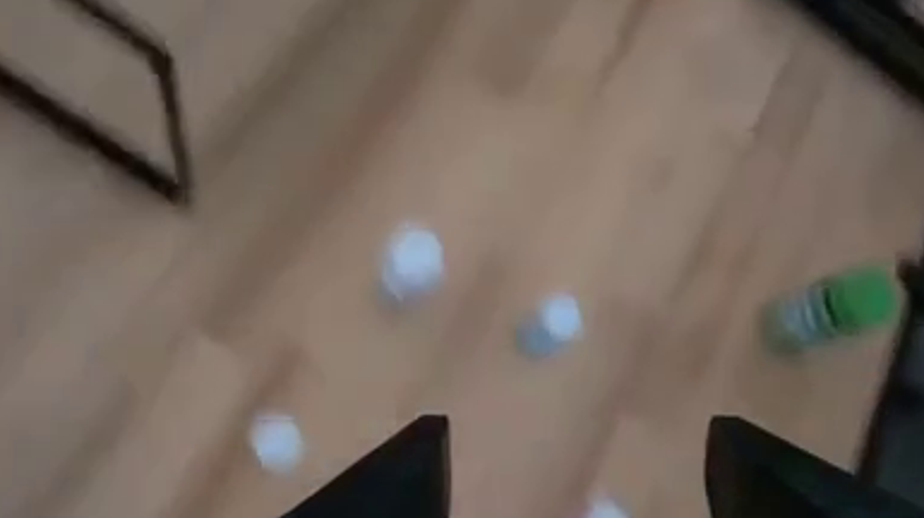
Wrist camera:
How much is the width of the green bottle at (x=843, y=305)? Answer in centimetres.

about 4.3 centimeters

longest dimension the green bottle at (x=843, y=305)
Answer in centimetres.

about 9.8 centimeters

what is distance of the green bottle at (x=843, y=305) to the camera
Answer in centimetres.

about 54.0 centimeters

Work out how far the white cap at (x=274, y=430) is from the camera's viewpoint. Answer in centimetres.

about 41.9 centimeters

